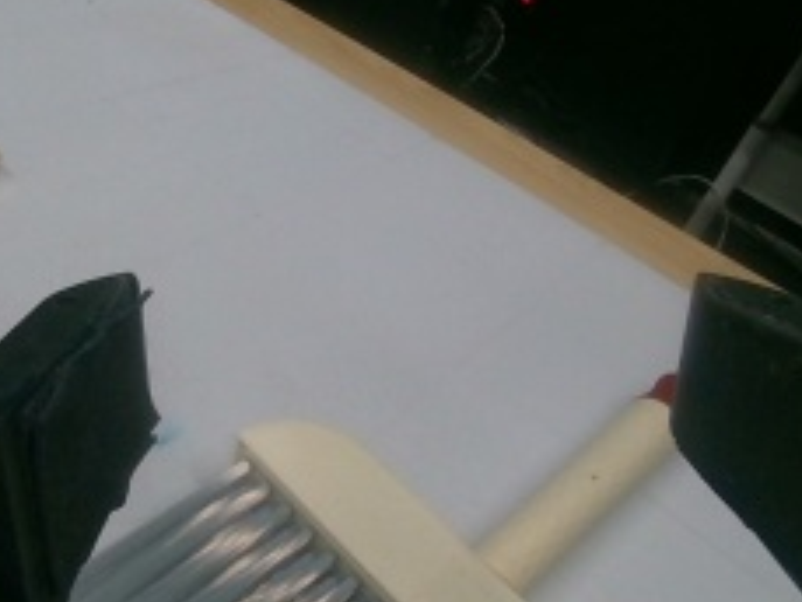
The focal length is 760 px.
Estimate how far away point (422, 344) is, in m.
0.322
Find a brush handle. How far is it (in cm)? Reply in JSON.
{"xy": [530, 540], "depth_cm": 23.5}
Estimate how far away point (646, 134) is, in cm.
173.2
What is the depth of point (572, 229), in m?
0.420
